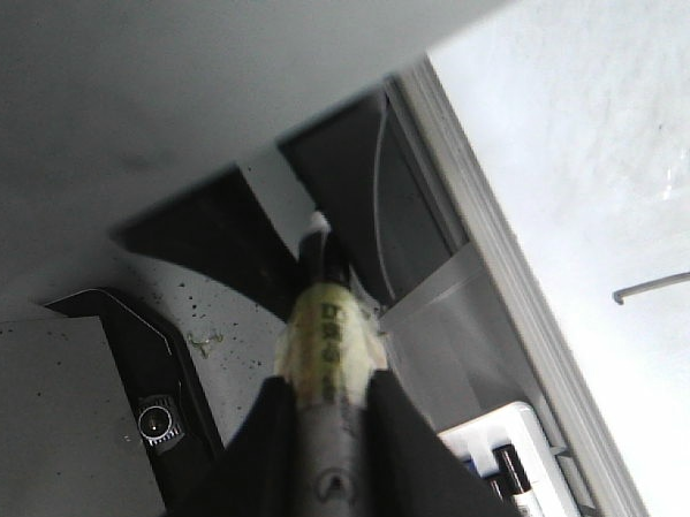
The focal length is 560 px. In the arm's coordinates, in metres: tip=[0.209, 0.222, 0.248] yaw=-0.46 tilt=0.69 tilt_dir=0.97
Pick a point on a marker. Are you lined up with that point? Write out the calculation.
Marker: pixel (522, 494)
Spot straight below the gripper: (329, 417)
Error right in the image ≈ 0.164 m
Error up in the image ≈ -0.036 m
Image right, in the arm's axes = (cos(yaw), sin(yaw)) = (cos(-0.46), sin(-0.46)) = (0.896, -0.444)
Image up, in the arm's axes = (-sin(yaw), cos(yaw)) = (0.444, 0.896)
Move = error right × image right + error up × image up = 0.164 × (0.896, -0.444) + (-0.036) × (0.444, 0.896) = (0.131, -0.105) m
Target = tip + move = (0.209, 0.222) + (0.131, -0.105) = (0.340, 0.117) m
Distance to move = √(0.131² + (-0.105)²) = 0.168 m
Lined up (within 0.02 m)? 0.168 ≥ 0.02, so no
